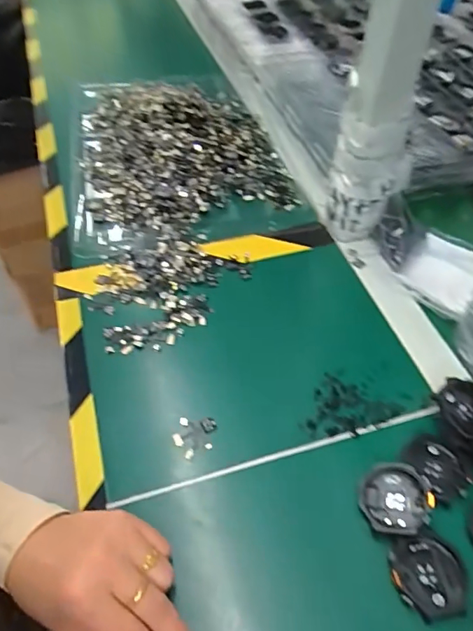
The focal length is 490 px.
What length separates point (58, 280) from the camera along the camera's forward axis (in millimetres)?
496

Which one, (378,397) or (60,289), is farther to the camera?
(60,289)

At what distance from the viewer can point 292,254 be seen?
0.534 metres

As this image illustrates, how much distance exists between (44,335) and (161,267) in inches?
40.34

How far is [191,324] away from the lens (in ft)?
1.523

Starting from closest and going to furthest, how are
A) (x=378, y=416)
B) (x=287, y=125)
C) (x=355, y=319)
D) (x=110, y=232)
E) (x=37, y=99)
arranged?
(x=378, y=416) < (x=355, y=319) < (x=110, y=232) < (x=287, y=125) < (x=37, y=99)

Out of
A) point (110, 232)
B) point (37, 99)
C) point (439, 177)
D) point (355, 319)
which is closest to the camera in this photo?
point (355, 319)

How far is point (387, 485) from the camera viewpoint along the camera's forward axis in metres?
0.365

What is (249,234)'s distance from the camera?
0.548 meters

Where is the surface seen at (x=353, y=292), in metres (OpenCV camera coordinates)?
(0.118, -0.023, 0.493)

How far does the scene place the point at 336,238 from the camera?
543 millimetres

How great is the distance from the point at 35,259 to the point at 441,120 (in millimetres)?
1023

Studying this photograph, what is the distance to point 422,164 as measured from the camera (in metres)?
0.596

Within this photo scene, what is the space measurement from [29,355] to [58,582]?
1.234 m

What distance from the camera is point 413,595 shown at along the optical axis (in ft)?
1.039

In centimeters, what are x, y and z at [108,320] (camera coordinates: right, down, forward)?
(-12.1, 0.4, 46.5)

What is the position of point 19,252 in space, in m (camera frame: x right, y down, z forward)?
(-0.566, -0.166, 1.279)

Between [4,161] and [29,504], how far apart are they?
855mm

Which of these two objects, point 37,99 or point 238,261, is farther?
point 37,99

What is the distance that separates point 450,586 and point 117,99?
27.57 inches

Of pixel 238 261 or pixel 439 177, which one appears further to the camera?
pixel 439 177

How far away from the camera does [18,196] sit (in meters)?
1.162

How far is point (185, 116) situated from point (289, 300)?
32.5 cm
